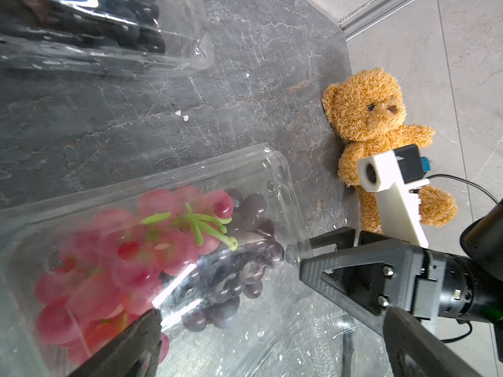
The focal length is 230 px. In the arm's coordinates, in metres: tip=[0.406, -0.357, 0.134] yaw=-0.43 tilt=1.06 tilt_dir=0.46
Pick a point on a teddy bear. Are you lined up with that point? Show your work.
Teddy bear: pixel (362, 104)
Spot straight below the gripper: (158, 299)
Error right in the image ≈ 0.255 m
Error up in the image ≈ 0.257 m
Image right, in the arm's axes = (cos(yaw), sin(yaw)) = (cos(-0.43), sin(-0.43)) = (0.909, -0.417)
Image up, in the arm's axes = (-sin(yaw), cos(yaw)) = (0.417, 0.909)
Move = error right × image right + error up × image up = 0.255 × (0.909, -0.417) + 0.257 × (0.417, 0.909) = (0.339, 0.127) m
Target = tip + move = (0.406, -0.357) + (0.339, 0.127) = (0.745, -0.230) m
Length of the move = √(0.339² + 0.127²) = 0.362 m
Lined up (within 0.02 m)? 0.362 ≥ 0.02, so no
